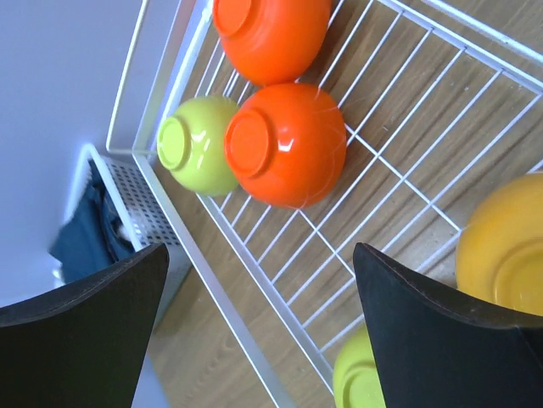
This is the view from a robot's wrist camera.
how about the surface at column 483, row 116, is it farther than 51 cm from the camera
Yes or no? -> No
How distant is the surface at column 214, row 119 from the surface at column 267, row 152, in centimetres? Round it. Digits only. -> 10
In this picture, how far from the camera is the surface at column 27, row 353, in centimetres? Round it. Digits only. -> 7
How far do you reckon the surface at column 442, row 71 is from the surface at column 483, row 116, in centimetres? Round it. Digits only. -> 5
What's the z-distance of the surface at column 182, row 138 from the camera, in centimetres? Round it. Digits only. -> 32
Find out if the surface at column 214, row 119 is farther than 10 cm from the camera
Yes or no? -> Yes
